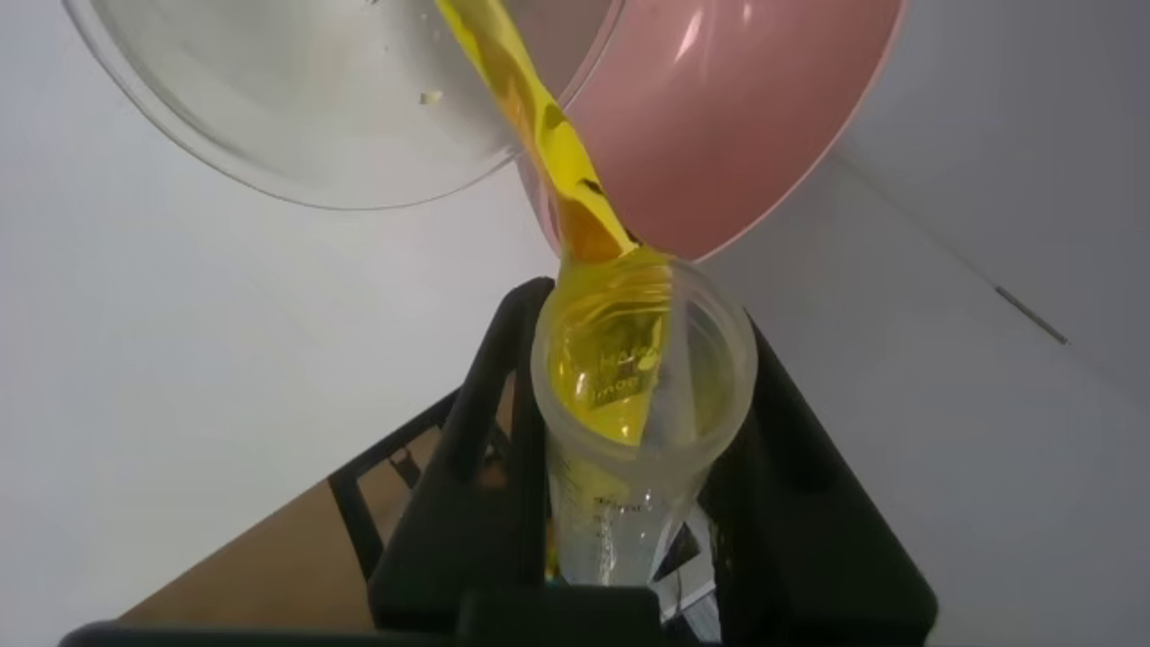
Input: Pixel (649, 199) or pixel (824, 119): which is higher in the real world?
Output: Pixel (824, 119).
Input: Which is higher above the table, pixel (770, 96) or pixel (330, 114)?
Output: Pixel (770, 96).
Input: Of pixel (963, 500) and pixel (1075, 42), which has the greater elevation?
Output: Pixel (963, 500).
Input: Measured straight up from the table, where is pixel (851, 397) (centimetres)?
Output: About 13.0 centimeters.
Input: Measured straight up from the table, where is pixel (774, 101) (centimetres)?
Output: About 4.5 centimeters.
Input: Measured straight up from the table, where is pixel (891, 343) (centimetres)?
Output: About 12.1 centimeters.
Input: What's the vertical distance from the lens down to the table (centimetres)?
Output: About 19.0 centimeters.
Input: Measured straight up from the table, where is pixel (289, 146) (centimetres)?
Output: About 0.0 centimeters.
